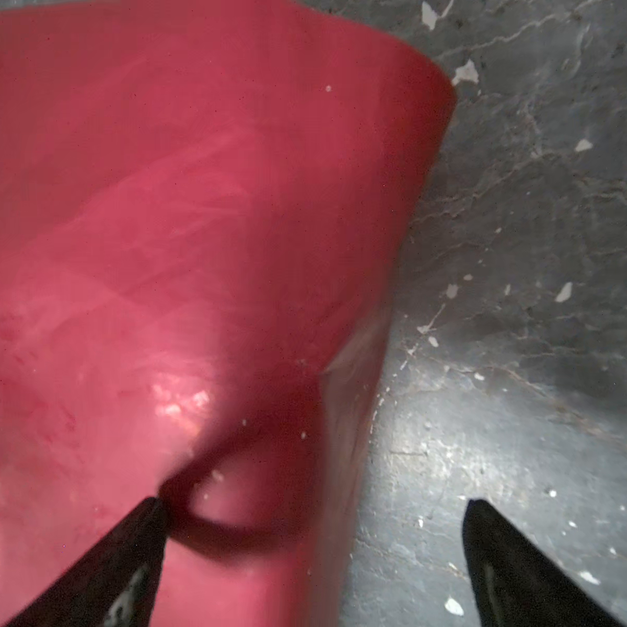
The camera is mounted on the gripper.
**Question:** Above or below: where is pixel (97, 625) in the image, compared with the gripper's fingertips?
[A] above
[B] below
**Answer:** B

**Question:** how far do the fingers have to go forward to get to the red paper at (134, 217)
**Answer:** 2.0 centimeters

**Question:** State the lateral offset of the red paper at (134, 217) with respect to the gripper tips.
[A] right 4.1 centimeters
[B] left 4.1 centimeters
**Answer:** B

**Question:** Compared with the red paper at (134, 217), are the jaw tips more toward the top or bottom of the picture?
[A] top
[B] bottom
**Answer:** B

